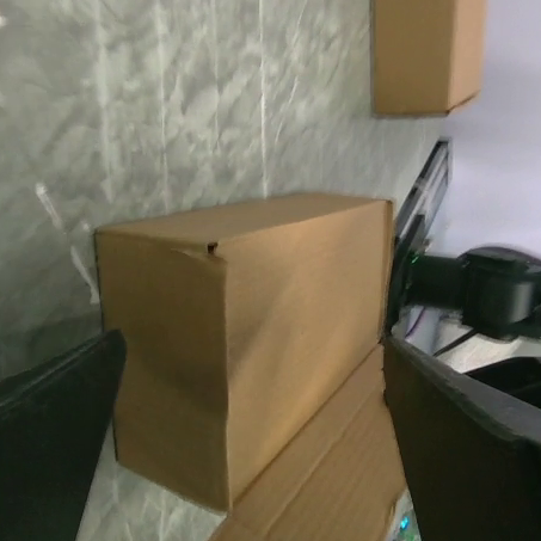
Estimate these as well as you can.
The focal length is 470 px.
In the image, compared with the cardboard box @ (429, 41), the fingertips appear lower.
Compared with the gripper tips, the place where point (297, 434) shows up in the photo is lower.
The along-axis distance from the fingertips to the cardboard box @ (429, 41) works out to 0.29m.
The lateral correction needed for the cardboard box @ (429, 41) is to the right.
